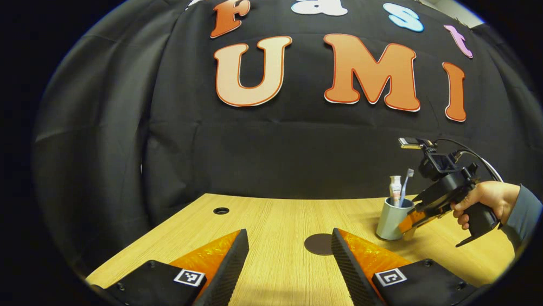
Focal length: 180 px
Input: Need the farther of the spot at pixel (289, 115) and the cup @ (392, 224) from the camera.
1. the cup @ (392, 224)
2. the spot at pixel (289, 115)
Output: 2
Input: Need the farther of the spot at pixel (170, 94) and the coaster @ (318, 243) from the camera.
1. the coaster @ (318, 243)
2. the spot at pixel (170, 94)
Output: 2
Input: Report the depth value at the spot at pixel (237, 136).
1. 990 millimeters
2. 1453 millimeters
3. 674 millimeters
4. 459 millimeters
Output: 3
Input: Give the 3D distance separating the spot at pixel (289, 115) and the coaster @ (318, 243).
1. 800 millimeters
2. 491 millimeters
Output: 2
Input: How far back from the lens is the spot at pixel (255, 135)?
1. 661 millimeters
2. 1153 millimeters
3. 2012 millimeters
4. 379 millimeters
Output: 1
